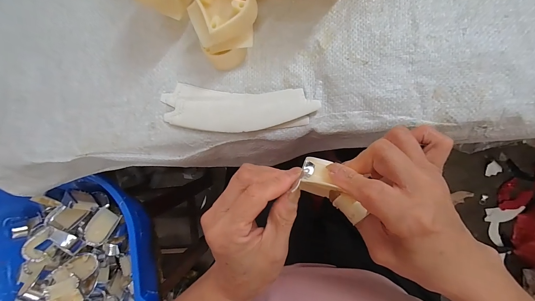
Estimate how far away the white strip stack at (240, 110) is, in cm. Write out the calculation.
Edges: (161, 99), (320, 107)
Real size ~ 17.3 cm
Size in the image = sqrt((320 - 161)**2 + (107 - 99)**2) = 159 px
Focal length ~ 240 px
Distance = focal length * real size / size in the image = 240 * 17.3 / 159 = 26.1 cm
